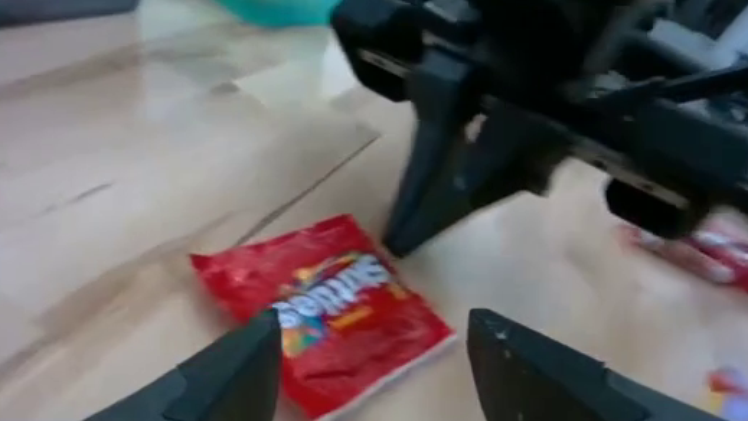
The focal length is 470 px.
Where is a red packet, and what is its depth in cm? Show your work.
Pixel: (363, 329)
Endpoints: (275, 238), (385, 382)
Size in the image = √((385 - 275)² + (382 - 238)²) = 181 px
True size ≈ 6.8 cm
Depth = focal length × true size / size in the image = 470 × 6.8 / 181 = 17.7 cm
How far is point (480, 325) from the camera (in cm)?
9.9
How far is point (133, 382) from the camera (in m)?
0.132
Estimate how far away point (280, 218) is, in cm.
20.4
